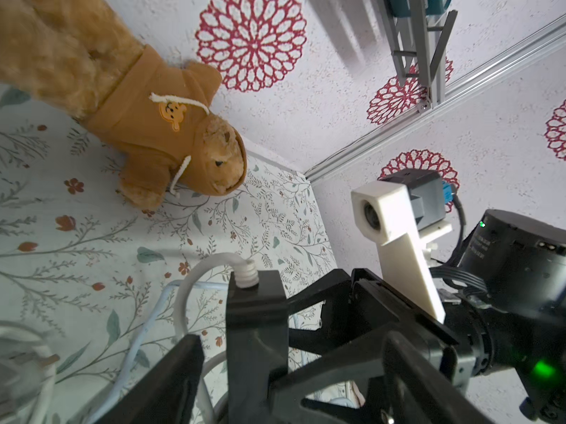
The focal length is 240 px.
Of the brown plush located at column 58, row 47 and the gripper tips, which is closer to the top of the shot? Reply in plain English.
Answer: The brown plush located at column 58, row 47 is nearer the top of the shot than the gripper tips.
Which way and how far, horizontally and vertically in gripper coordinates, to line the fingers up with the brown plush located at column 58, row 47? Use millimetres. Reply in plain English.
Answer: It's 194 millimeters to the left and 112 millimeters up.
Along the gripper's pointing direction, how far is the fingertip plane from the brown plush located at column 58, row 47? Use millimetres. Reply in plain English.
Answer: 165 millimeters from the fingertips.
